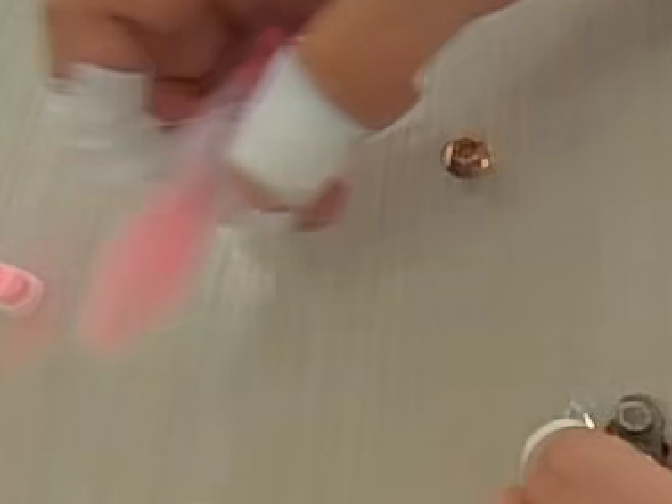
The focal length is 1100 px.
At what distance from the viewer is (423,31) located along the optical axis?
0.19m

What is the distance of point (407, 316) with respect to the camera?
0.26 m

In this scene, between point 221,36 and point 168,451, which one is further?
point 168,451

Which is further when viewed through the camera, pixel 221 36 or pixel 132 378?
pixel 132 378

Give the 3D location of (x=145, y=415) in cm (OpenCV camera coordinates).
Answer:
(-4.1, 3.6, 25.3)

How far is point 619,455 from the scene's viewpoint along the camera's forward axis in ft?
0.59

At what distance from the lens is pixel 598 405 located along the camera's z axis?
24.5 cm

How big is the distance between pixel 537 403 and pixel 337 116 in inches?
3.72

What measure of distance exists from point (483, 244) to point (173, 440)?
8.4 centimetres

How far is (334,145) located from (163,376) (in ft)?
0.29

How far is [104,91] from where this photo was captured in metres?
0.19

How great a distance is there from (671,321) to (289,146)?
0.368 ft

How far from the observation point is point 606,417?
24.3 cm

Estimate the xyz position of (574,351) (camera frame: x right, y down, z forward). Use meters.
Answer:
(0.055, 0.023, 0.251)

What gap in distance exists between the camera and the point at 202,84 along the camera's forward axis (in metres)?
0.21

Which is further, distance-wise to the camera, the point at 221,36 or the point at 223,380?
the point at 223,380

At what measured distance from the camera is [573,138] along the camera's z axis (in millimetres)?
278

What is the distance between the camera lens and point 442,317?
0.26 metres

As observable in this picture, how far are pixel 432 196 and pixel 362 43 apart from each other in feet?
0.30

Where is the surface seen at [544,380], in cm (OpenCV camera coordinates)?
(4.7, 2.9, 24.9)
